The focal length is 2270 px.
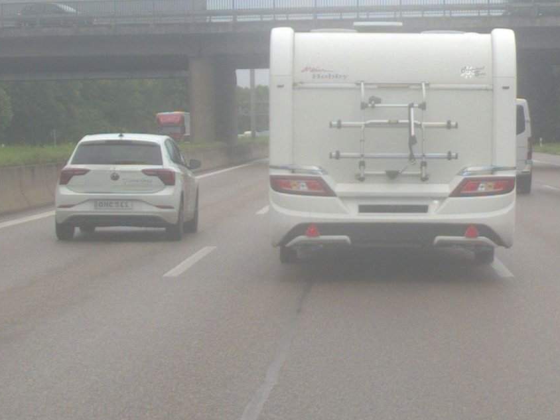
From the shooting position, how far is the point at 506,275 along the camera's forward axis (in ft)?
69.0

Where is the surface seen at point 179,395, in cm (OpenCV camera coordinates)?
(-57, 104, 1296)

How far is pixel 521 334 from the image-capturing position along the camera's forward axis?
56.5 feet

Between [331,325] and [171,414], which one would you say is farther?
[331,325]

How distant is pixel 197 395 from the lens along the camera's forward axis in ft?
42.9

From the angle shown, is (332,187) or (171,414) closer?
(171,414)

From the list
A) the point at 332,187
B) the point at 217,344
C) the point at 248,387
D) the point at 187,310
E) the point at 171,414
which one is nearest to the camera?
the point at 171,414

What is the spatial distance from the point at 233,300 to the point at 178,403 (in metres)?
7.45

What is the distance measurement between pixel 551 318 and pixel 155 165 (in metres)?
11.2

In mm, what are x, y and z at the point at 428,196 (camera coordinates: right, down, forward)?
(1375, -129, 21049)

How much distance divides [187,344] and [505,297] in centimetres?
557

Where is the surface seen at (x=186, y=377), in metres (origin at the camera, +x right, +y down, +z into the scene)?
(-0.57, 1.02, 14.06)

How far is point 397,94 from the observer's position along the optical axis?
2110cm

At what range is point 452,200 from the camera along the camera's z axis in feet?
69.0

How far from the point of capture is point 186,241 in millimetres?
29266

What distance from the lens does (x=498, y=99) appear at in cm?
2108

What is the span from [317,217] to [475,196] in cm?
148

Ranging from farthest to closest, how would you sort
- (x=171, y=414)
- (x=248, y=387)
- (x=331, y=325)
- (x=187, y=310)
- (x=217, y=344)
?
(x=187, y=310) → (x=331, y=325) → (x=217, y=344) → (x=248, y=387) → (x=171, y=414)

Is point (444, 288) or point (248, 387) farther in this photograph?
point (444, 288)

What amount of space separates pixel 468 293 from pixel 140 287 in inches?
125

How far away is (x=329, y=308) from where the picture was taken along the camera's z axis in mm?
19459

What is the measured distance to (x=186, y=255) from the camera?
27233 mm

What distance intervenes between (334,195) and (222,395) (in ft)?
26.4
